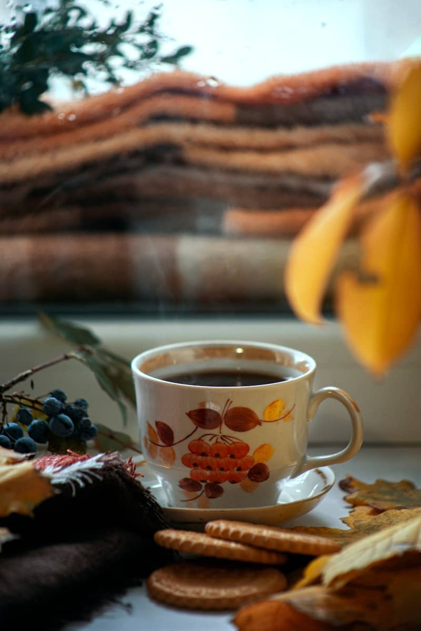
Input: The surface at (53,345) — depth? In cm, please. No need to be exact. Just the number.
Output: 67
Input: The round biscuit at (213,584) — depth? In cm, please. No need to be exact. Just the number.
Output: 44
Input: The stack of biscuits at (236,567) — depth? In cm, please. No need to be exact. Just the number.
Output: 46
